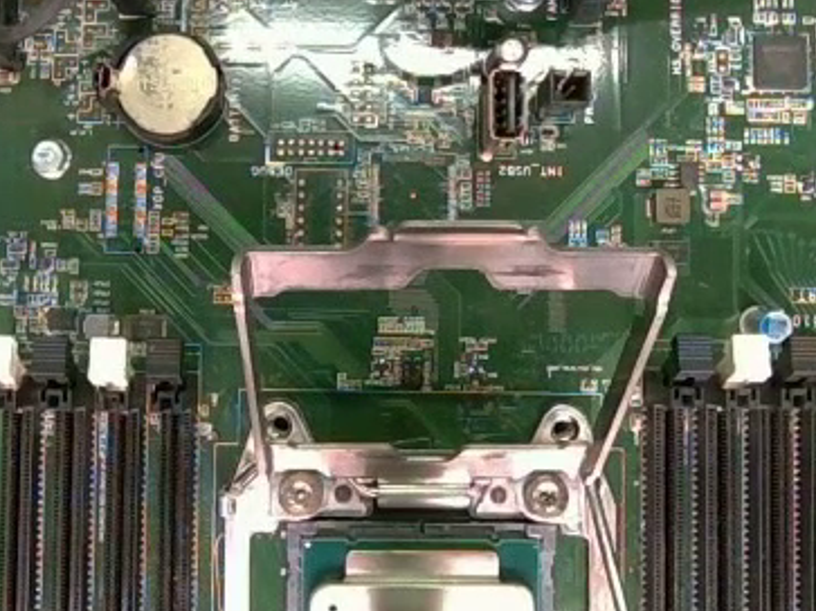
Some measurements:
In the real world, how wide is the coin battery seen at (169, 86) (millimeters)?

Around 22 mm across.

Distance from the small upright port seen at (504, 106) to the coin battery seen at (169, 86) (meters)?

Approximately 0.064 m.

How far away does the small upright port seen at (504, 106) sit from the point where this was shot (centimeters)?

16.6 cm or so.

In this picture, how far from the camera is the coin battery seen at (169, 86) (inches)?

6.8 in from the camera.

